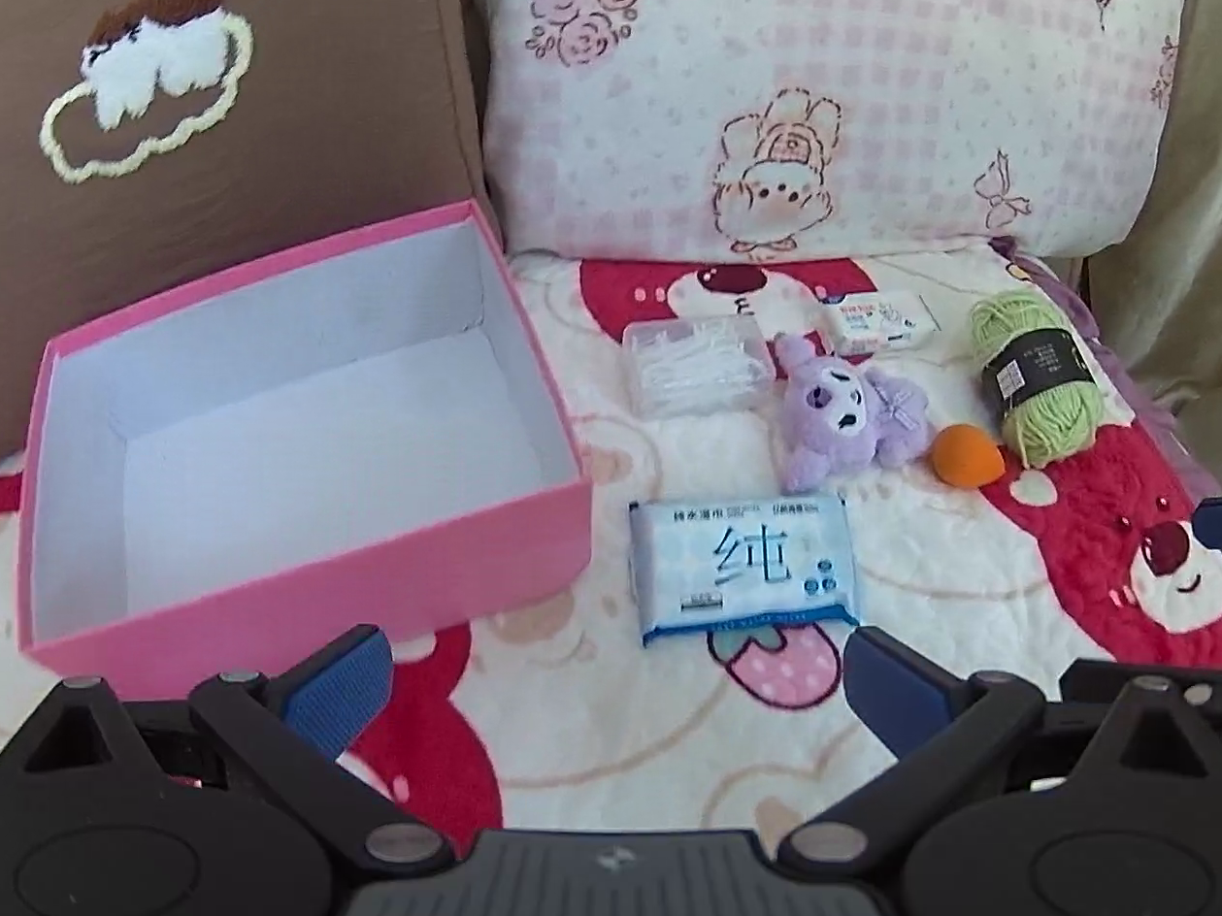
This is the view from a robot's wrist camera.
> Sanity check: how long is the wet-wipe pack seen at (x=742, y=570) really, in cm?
12.4 cm, roughly.
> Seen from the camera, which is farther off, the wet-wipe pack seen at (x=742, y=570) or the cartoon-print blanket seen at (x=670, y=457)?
That's the cartoon-print blanket.
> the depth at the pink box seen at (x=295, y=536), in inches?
I'd estimate 15.9 in.
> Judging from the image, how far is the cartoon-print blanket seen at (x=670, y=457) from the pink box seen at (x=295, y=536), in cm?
Around 23.2 cm.
